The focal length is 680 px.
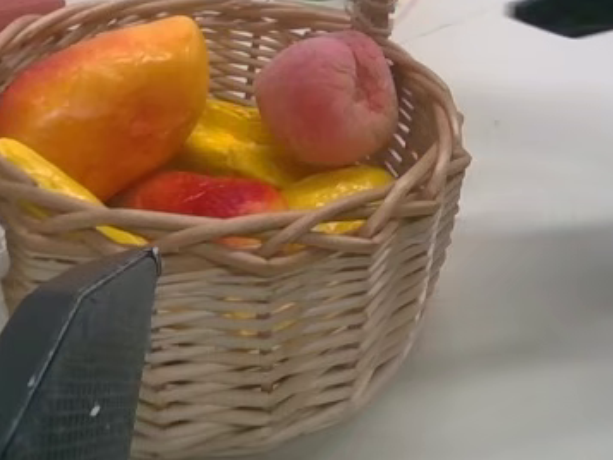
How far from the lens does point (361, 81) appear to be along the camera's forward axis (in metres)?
0.287

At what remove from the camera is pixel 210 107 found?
0.330m

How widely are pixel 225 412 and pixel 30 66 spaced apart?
0.162 m

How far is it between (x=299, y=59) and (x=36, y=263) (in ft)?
0.478

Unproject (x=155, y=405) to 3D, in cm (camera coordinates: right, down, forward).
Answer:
(-4.8, 5.6, 21.6)

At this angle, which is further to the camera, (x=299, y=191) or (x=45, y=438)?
(x=299, y=191)

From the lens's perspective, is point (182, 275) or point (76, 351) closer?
point (76, 351)

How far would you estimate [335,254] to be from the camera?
7.72 inches

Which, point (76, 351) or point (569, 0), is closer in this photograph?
point (76, 351)

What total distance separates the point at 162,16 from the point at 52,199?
180mm

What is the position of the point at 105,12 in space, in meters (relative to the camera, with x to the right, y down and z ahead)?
(-0.093, -0.101, 0.312)

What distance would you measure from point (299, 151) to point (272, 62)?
0.043m

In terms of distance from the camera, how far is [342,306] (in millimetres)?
215

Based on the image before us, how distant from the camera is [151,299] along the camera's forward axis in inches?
3.88

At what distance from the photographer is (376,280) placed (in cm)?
21.8

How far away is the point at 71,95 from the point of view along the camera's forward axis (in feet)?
0.840

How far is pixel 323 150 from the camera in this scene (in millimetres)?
285

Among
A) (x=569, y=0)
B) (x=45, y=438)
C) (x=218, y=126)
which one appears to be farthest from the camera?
(x=218, y=126)

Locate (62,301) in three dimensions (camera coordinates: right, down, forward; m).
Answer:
(-0.027, 0.008, 0.074)

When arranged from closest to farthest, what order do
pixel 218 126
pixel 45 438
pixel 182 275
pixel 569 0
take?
pixel 45 438 < pixel 182 275 < pixel 569 0 < pixel 218 126

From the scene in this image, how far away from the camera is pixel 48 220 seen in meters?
0.181

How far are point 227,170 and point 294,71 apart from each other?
0.194ft

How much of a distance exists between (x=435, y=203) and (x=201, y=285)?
0.254 feet
